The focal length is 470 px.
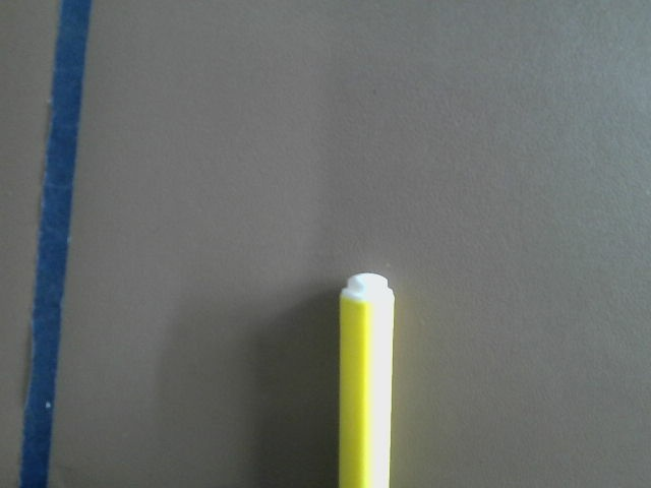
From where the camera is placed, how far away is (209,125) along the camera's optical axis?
0.15m

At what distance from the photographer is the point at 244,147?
0.15 meters

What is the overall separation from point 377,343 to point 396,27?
0.10 m

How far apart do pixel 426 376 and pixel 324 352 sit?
3.4cm

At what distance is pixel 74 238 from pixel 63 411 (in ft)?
0.19

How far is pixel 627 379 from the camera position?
149 millimetres

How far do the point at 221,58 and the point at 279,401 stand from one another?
0.364 feet

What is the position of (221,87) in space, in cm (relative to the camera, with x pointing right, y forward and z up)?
(-3.3, 14.7, 4.8)

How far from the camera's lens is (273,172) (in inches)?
5.85

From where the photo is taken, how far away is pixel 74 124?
0.15 m

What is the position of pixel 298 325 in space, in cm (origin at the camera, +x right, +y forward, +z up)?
(-0.9, 15.2, -2.7)

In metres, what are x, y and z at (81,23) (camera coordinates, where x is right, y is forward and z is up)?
(-0.077, 0.147, 0.069)

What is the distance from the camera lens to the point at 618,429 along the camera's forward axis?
150mm

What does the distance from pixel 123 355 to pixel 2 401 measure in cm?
4.5

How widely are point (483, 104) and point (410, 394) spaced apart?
0.09m

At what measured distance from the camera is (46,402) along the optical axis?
0.514ft

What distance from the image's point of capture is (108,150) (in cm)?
15.0

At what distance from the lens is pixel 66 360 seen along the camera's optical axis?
0.15m
